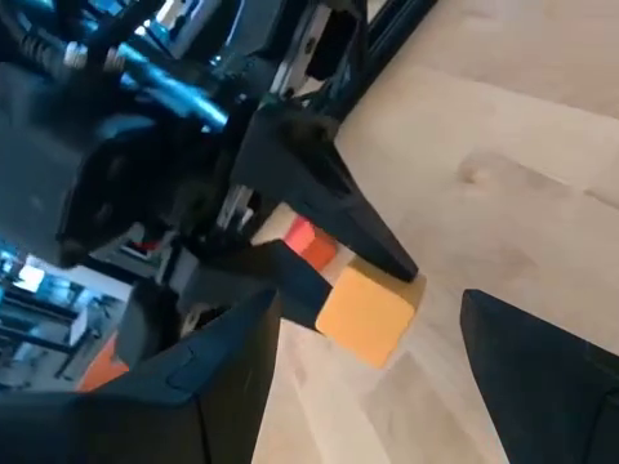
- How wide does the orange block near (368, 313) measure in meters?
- I'd say 0.029 metres.
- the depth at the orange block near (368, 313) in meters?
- Estimated at 0.147 metres.
